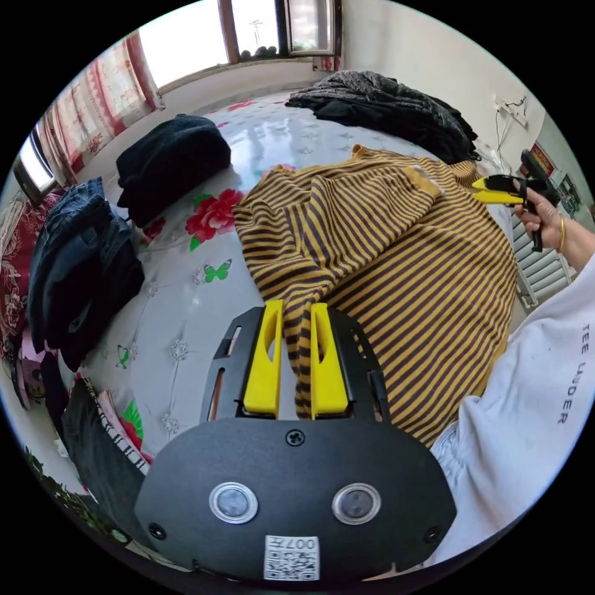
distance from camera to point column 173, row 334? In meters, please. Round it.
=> 0.24 m
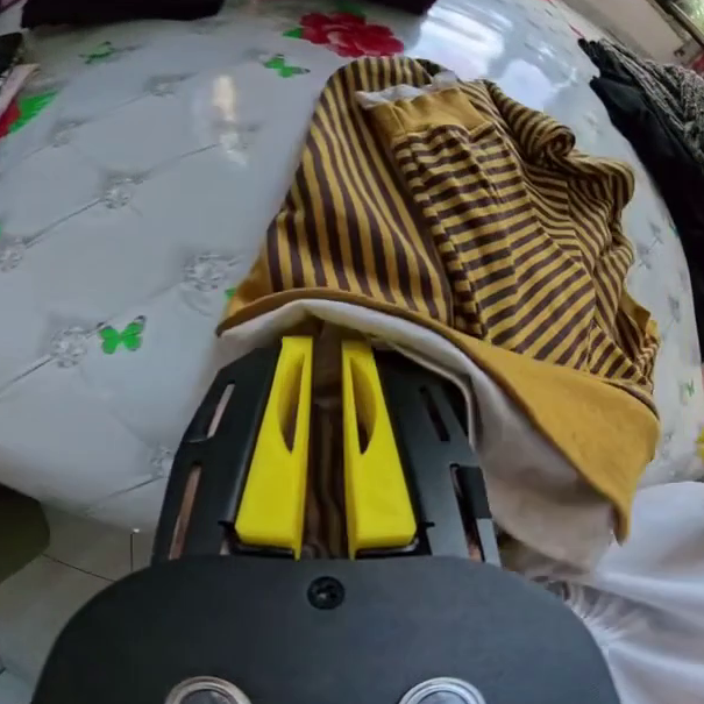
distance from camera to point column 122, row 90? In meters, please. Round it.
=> 0.24 m
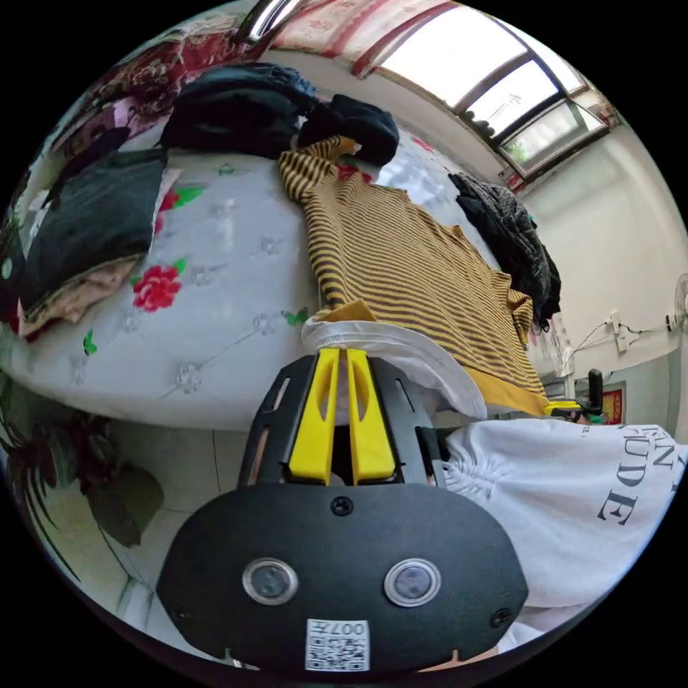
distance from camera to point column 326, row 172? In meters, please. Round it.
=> 0.37 m
